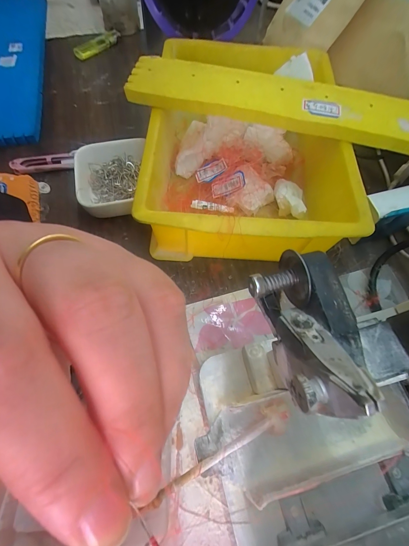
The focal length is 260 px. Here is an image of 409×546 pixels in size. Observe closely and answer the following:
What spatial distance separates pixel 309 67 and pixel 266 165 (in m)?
0.108

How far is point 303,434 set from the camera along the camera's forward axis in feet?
0.566

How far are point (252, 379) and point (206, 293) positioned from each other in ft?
0.284

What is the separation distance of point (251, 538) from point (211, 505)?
0.030 metres

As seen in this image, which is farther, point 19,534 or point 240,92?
point 240,92

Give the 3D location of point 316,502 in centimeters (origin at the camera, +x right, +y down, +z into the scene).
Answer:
(7.2, 14.6, 16.3)

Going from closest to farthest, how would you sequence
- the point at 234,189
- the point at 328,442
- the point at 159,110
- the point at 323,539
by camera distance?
the point at 323,539 → the point at 328,442 → the point at 159,110 → the point at 234,189

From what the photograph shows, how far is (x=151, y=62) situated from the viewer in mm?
243

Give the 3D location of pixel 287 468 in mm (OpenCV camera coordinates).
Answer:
(54, 127, 166)

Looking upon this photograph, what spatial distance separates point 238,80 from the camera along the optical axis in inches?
9.20

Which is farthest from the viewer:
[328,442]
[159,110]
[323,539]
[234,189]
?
[234,189]

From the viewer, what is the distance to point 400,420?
163 millimetres

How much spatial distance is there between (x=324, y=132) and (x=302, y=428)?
23.2 cm

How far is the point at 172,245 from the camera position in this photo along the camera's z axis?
210 mm

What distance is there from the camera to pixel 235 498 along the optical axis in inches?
6.36

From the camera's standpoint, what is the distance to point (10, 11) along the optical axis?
37.4cm

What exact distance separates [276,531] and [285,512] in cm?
1.3

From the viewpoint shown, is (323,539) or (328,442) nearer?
(323,539)

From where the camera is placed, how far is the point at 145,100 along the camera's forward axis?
0.227 m

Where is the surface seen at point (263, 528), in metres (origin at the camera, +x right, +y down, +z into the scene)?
(0.037, 0.157, 0.158)

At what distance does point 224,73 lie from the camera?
0.232 metres

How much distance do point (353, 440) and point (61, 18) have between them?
27.69 inches
